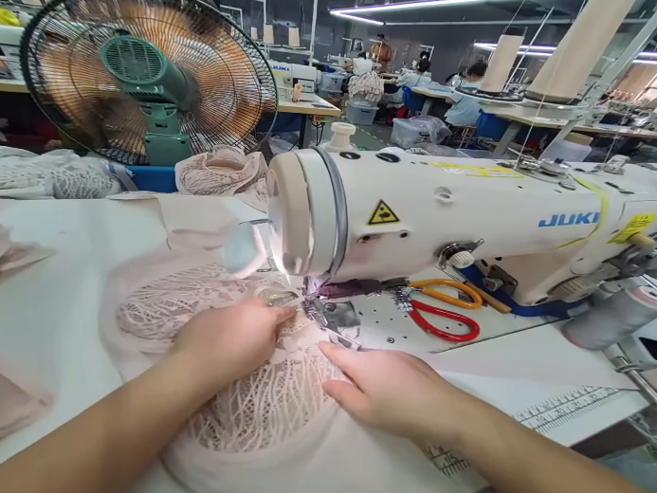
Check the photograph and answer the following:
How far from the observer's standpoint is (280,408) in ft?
0.849

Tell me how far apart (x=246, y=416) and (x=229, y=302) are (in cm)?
13.0

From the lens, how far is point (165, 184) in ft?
2.208

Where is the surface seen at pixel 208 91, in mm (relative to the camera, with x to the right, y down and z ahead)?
(-284, -493, 687)

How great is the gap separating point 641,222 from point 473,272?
20.2 centimetres

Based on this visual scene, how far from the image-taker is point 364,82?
3.626 m

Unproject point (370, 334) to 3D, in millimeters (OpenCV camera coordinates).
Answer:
(48, 127, 342)

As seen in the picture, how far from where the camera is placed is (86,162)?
1.891 ft

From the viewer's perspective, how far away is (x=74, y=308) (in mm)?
336

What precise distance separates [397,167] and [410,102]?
408.9 centimetres

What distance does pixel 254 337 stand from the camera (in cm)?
25.9

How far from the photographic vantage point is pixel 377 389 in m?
0.229

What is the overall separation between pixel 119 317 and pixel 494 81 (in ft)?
2.102

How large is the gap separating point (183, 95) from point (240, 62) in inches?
8.28

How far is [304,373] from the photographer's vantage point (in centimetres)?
29.0

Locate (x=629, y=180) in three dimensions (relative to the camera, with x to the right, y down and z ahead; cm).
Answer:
(30.3, -8.8, 26.7)

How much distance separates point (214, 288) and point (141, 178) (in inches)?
18.69

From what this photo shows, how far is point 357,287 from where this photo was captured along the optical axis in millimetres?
234
